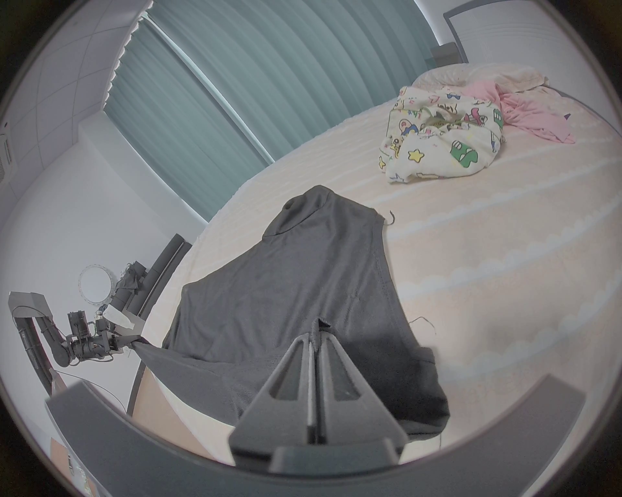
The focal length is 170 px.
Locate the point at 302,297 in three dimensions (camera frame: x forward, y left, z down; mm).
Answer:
(207, 10, 61)

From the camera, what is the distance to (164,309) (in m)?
0.549

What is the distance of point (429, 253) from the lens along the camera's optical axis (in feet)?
0.501

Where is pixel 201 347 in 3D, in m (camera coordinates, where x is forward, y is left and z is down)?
(0.244, 0.197, 0.179)

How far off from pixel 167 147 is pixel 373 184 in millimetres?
2436

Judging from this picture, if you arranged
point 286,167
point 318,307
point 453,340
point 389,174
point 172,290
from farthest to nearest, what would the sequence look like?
point 286,167 > point 172,290 > point 389,174 > point 318,307 > point 453,340

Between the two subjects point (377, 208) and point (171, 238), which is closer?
point (377, 208)

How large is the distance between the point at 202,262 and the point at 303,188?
0.481m

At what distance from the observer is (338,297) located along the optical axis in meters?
0.179

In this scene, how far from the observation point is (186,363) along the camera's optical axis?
22.0 cm

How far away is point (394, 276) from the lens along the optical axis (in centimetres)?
16.1

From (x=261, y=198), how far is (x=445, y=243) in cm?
64.5

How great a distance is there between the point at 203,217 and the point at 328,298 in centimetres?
279.2

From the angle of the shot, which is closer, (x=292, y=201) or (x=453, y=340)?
(x=453, y=340)

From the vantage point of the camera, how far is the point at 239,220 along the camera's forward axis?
0.646 metres

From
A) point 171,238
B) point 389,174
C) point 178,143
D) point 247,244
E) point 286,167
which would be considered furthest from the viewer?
point 171,238

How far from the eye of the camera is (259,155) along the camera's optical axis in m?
1.533

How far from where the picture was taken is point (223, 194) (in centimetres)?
198.2

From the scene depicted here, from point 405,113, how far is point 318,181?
0.854 feet

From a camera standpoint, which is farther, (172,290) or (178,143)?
(178,143)

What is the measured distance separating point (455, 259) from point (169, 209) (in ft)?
9.402

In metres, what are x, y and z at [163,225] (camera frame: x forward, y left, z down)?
(1.863, 2.048, -0.326)

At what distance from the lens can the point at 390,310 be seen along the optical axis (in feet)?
0.457
